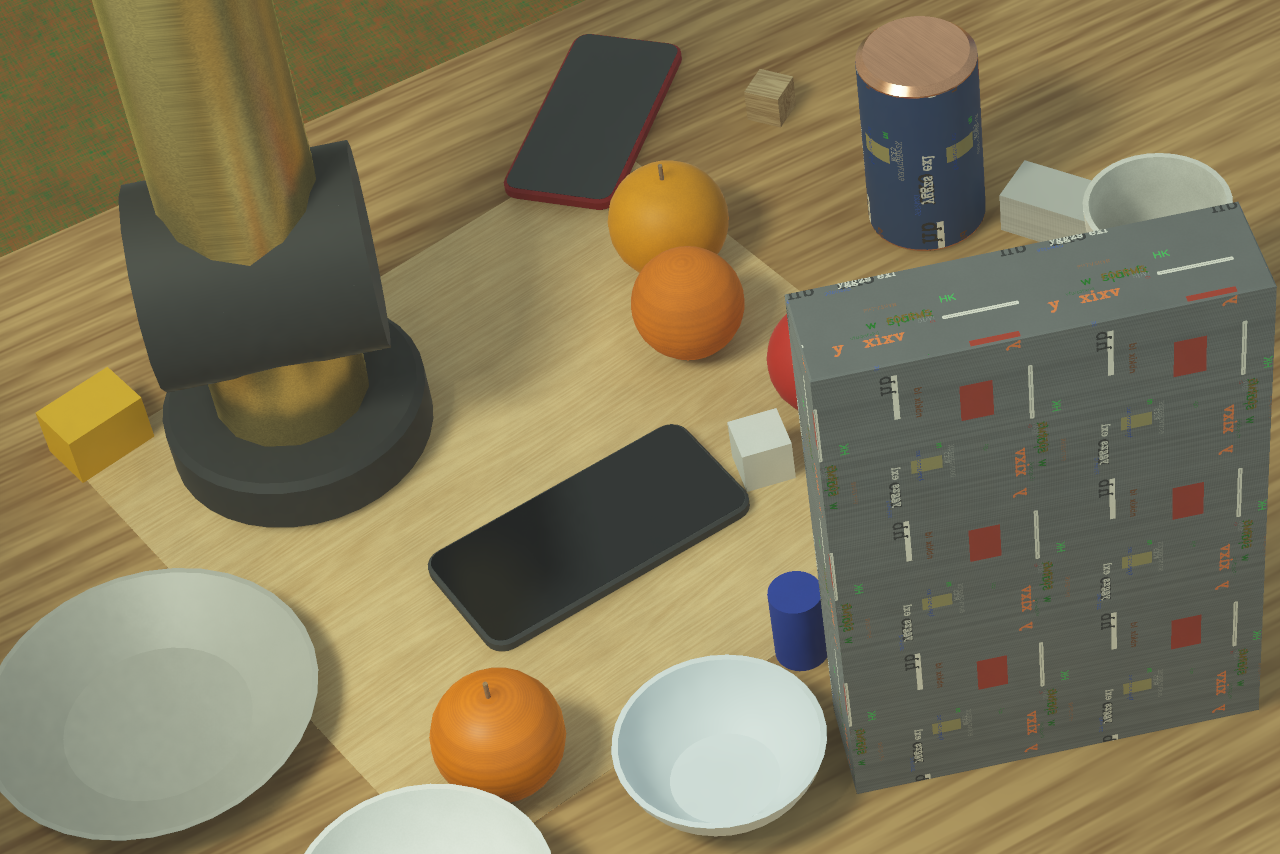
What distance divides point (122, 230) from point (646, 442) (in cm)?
30.0

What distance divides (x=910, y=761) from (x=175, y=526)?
43.4cm

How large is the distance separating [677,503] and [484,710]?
0.20 m

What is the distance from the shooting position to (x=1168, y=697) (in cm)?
149.2

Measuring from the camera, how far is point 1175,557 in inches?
55.82

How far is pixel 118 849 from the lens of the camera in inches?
60.48

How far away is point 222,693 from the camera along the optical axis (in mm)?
1590

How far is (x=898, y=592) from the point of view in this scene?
1.40m

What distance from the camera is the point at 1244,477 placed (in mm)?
1386

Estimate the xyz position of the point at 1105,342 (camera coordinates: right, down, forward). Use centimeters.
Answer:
(19.5, -3.5, 130.9)

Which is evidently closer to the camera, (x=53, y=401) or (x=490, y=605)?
(x=490, y=605)

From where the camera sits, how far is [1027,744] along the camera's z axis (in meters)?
1.50

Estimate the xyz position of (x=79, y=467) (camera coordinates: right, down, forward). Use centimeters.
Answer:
(-30.5, 2.2, 170.0)

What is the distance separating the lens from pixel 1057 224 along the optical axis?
173.1 centimetres

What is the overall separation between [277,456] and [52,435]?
0.449 feet

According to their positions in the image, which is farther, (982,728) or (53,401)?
(53,401)

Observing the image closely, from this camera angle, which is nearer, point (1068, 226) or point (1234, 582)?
point (1234, 582)
